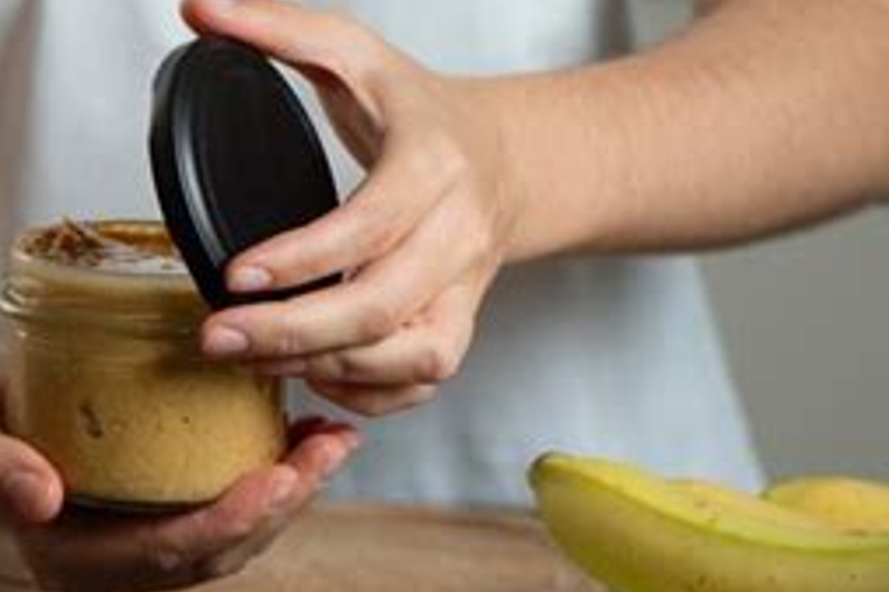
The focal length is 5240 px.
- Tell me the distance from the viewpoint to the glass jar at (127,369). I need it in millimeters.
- 1541 mm
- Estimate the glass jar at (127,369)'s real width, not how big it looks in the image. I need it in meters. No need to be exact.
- 0.07 m
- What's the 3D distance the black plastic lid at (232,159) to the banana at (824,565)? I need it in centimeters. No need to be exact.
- 21 cm
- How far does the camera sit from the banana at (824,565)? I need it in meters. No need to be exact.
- 1.51 m
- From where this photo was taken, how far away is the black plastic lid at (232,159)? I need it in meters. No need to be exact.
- 1.52 m
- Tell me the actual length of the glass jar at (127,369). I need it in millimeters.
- 97 mm
